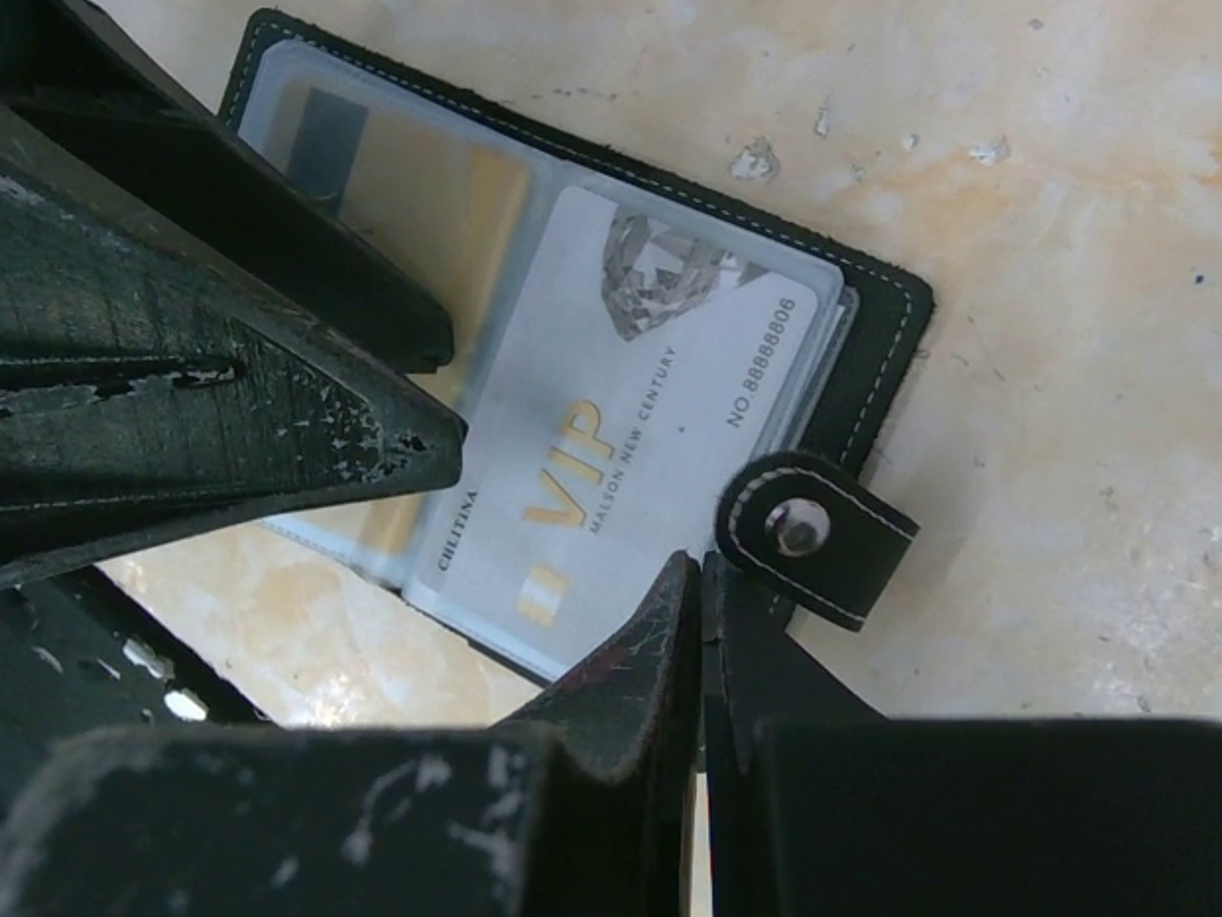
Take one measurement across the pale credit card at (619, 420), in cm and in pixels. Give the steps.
Physical span ≈ 9.0 cm
Opposite edges: (519, 662), (696, 236)
Span in pixels = √((696 - 519)² + (662 - 236)²) = 461 px
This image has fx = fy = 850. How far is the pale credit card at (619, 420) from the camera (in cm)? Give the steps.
Distance = focal length × physical span / span in pixels = 850 × 9.0 / 461 = 16.6 cm
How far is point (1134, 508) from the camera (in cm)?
14.8
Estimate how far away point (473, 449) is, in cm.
17.0
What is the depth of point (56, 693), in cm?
21.4
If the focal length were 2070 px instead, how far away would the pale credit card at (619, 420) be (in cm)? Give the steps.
Distance = focal length × physical span / span in pixels = 2070 × 9.0 / 461 = 40.4 cm
